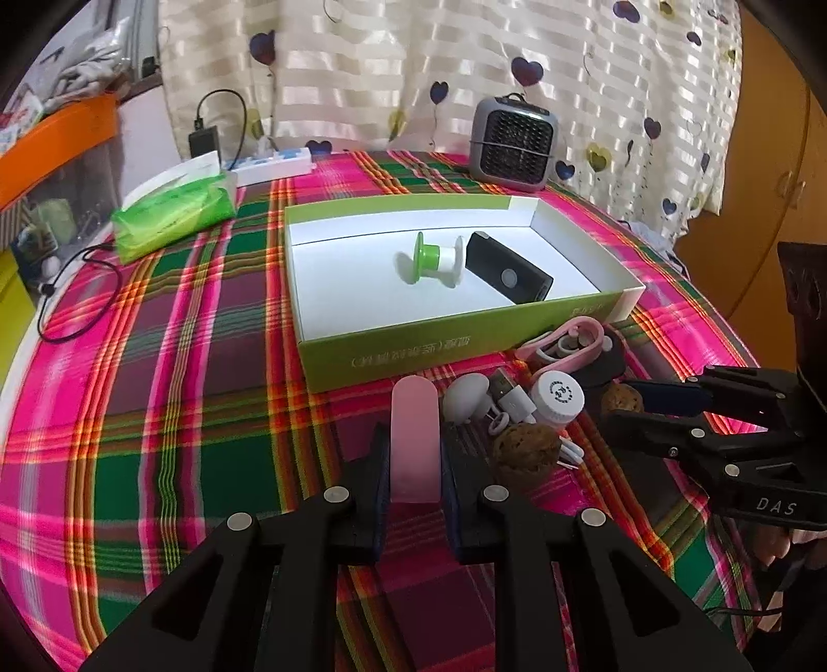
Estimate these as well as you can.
What does the pink case located at x=414, y=400 measure across?
1.7 centimetres
For my depth test, please say which of the grey heater and the pink case located at x=414, y=400 is the farther object.
the grey heater
How far is it from the grey heater located at x=512, y=134 over to the pink case located at x=414, y=400?
40.5 centimetres
